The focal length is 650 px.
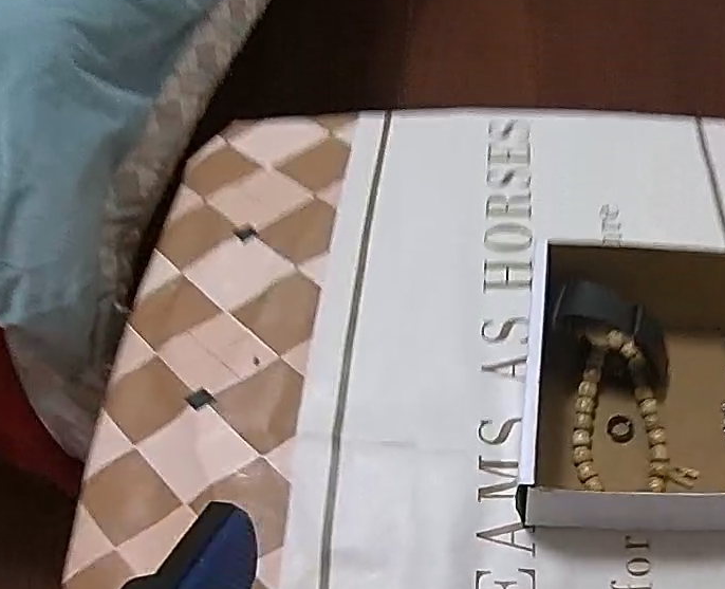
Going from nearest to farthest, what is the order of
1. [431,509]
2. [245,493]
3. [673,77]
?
1. [431,509]
2. [245,493]
3. [673,77]

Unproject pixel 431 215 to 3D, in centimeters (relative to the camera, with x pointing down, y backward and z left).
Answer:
(-4.9, -40.0, -4.2)

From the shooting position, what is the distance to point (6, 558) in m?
0.799

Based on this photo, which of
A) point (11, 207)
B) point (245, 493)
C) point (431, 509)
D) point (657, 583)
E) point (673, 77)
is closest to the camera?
point (657, 583)

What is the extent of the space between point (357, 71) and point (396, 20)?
0.618 ft

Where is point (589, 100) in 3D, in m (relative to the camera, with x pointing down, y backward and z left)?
(-0.351, -1.072, -0.392)

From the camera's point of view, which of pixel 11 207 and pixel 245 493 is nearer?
pixel 245 493

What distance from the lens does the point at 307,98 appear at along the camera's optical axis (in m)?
1.201

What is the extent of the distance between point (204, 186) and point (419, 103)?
762 mm

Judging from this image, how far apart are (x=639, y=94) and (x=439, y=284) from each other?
0.903 meters

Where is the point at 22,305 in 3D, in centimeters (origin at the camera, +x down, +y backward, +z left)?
(0.4, -38.0, 22.3)

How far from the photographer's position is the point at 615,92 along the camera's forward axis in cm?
107.5

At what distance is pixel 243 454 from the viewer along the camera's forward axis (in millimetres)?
334

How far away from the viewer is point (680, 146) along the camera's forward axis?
39.6 cm

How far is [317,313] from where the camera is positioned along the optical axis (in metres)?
0.375

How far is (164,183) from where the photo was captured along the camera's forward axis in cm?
55.0

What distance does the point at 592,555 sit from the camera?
269 mm

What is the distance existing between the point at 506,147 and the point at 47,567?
81.2 cm

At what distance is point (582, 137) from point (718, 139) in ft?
0.323

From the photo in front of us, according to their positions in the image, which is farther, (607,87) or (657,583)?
(607,87)

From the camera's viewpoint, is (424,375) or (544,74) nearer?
(424,375)

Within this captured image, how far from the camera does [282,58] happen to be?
50.79 inches

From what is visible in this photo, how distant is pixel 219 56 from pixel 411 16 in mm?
809
